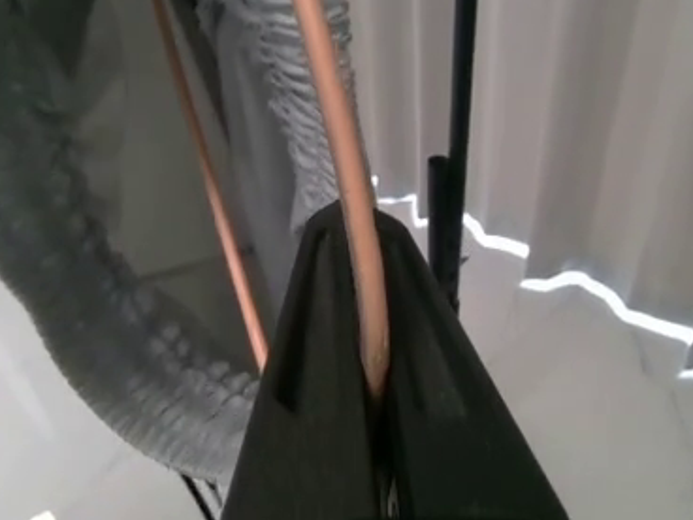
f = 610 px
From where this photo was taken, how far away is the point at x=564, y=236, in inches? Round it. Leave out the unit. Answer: 59
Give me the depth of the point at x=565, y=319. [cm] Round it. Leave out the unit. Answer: 149
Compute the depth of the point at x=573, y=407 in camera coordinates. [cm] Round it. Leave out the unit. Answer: 131
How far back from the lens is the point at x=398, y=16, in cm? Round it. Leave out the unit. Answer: 152
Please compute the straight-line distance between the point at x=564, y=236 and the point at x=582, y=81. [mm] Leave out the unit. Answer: 391
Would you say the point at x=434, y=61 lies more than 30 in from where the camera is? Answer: yep
